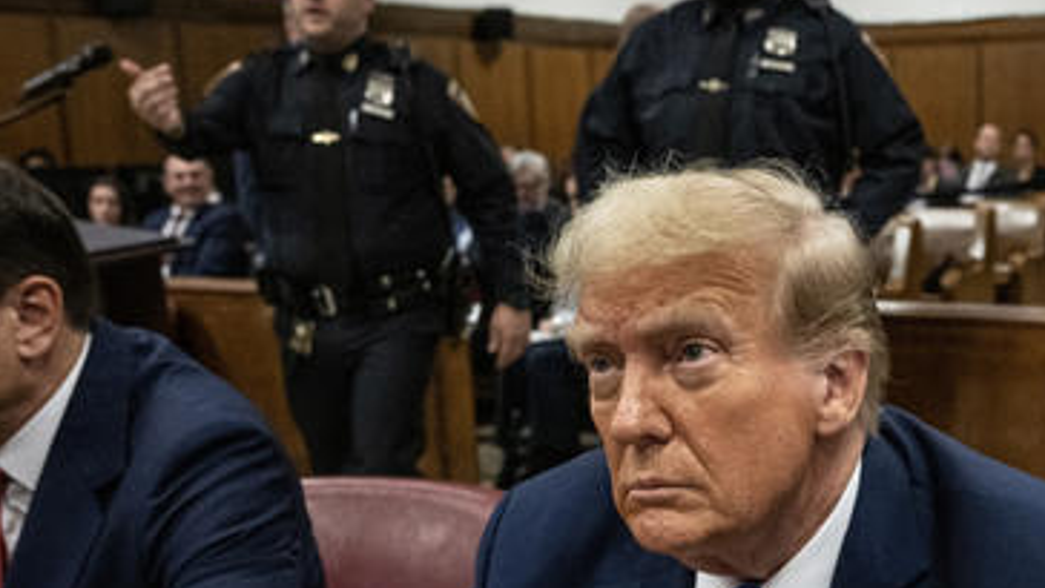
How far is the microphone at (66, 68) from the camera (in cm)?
278.5
